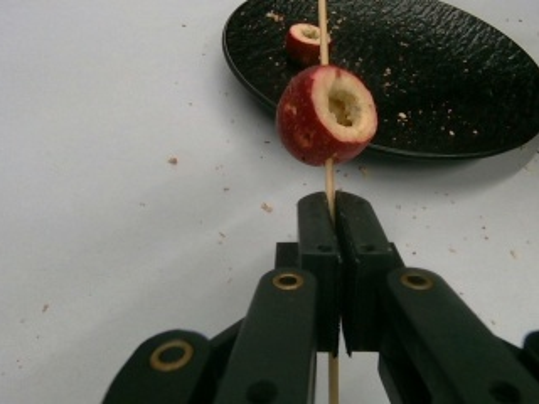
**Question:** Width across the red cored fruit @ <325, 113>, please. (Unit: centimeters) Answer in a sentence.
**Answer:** The red cored fruit @ <325, 113> is approximately 2.5cm in width.

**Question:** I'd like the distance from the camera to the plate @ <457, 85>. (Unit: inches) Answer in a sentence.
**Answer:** The plate @ <457, 85> has a depth from the camera of 9.5in.

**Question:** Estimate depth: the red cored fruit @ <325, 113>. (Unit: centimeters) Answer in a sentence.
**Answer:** The red cored fruit @ <325, 113> sits 8.6cm from the camera.

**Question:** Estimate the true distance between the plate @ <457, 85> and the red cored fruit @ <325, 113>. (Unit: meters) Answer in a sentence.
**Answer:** Taking depth into account, the plate @ <457, 85> and the red cored fruit @ <325, 113> are 0.194m apart.

